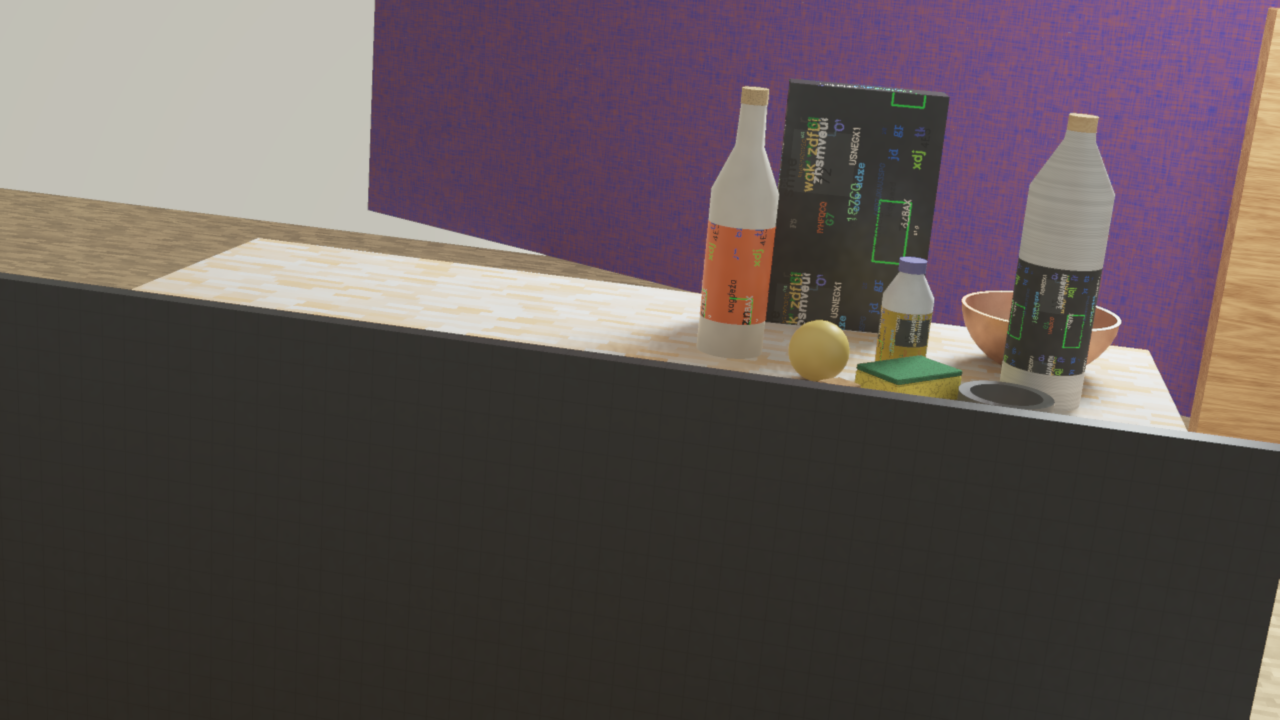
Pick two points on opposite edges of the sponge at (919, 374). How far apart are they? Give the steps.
Physical span ≈ 11.3 cm
Opposite edges: (856, 366), (960, 380)
Span in pixels = √((960 - 856)² + (380 - 366)²) = 105 px
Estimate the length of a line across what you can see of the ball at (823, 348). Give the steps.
Physical span ≈ 6.5 cm
Opposite edges: (789, 357), (848, 343)
Span in pixels = √((848 - 789)² + (357 - 343)²) = 61 px
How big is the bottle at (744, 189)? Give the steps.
Physical span ≈ 30.3 cm
Opposite edges: (727, 357), (756, 87)
Span in pixels = √((756 - 727)² + (357 - 87)²) = 272 px
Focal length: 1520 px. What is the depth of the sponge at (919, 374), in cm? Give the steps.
Distance from the camera = focal length · physical span / span in pixels = 1520 · 11.3 / 105 = 163.6 cm
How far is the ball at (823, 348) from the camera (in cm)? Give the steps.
Distance from the camera = focal length · physical span / span in pixels = 1520 · 6.5 / 61 = 162.0 cm
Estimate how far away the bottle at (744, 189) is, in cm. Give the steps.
Distance from the camera = focal length · physical span / span in pixels = 1520 · 30.3 / 272 = 169.3 cm
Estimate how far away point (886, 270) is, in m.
1.879
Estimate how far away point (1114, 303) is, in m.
5.045
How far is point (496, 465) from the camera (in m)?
1.314
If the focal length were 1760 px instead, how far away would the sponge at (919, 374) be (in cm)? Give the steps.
Distance from the camera = focal length · physical span / span in pixels = 1760 · 11.3 / 105 = 189.4 cm
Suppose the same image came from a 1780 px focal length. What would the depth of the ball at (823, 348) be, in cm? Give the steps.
Distance from the camera = focal length · physical span / span in pixels = 1780 · 6.5 / 61 = 189.7 cm
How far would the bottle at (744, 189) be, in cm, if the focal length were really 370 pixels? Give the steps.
Distance from the camera = focal length · physical span / span in pixels = 370 · 30.3 / 272 = 41.2 cm
